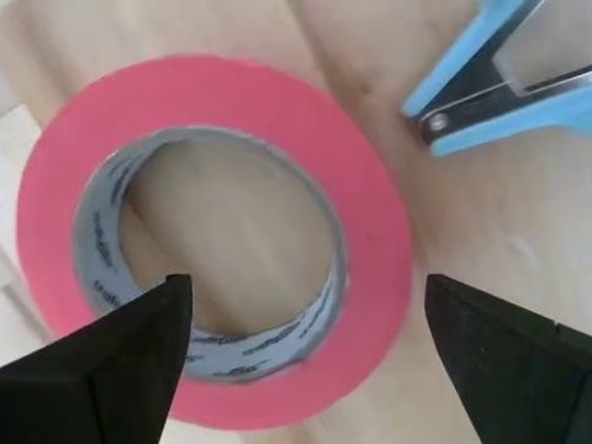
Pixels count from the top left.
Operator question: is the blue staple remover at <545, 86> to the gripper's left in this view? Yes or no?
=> no
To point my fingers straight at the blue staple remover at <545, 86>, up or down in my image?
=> up
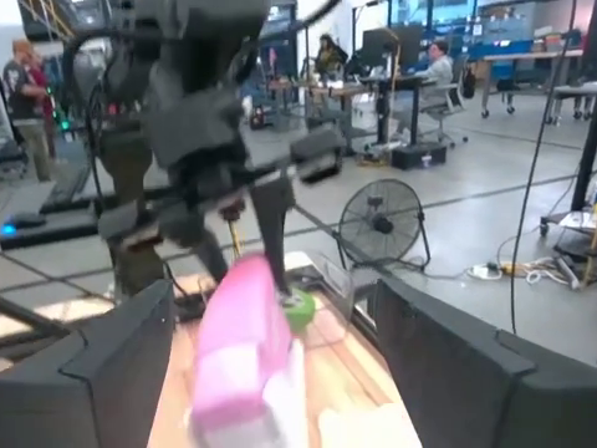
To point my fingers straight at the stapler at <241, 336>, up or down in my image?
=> down
